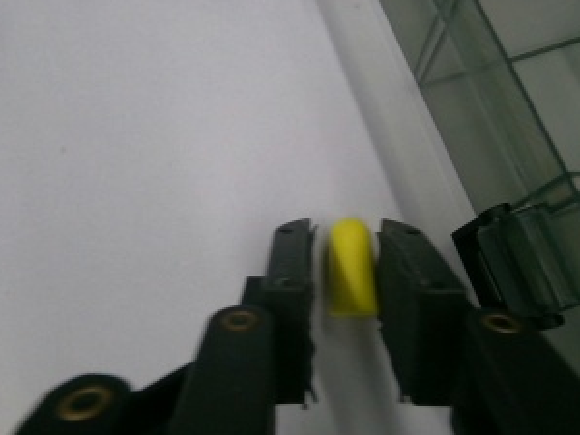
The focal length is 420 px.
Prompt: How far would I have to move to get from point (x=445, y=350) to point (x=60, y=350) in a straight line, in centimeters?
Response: About 9.5 centimeters.

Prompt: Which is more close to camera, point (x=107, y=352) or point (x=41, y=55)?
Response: Point (x=107, y=352).

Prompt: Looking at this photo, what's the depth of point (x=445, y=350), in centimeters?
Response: About 6.9 centimeters.

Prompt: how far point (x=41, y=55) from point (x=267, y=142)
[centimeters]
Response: About 7.6 centimeters.

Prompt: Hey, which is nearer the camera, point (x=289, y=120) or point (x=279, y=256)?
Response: Point (x=279, y=256).

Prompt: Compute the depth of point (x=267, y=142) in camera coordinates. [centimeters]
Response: About 12.2 centimeters.

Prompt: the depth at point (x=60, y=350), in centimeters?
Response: About 10.9 centimeters.

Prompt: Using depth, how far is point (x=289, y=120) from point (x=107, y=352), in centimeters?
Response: About 8.0 centimeters.

